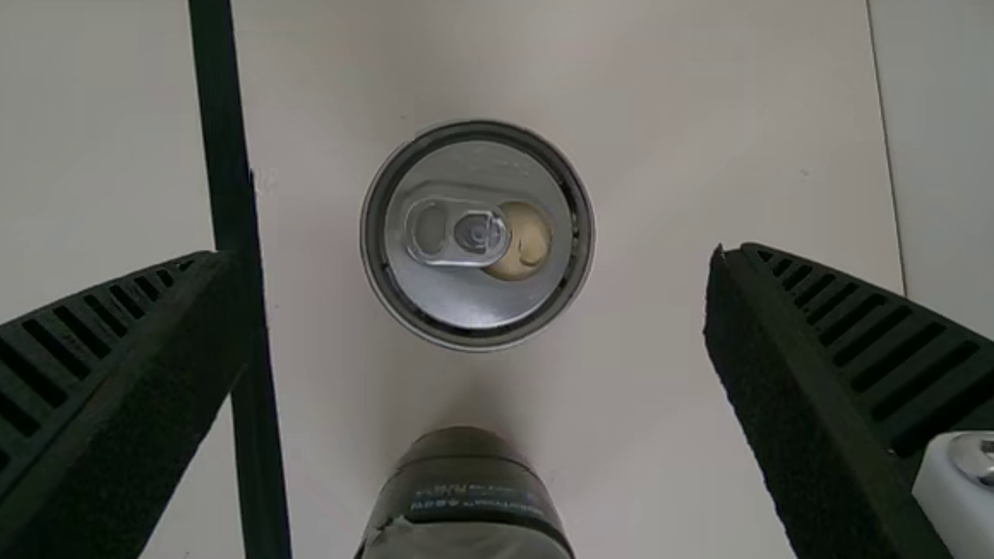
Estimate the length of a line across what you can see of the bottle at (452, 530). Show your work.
Actual size ≈ 5.6 cm
Edge pixels: (365, 530), (561, 530)
Size in pixels = 561 − 365 = 196 px
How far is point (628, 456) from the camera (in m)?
0.310
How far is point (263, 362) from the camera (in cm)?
29.7
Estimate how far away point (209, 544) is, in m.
0.292
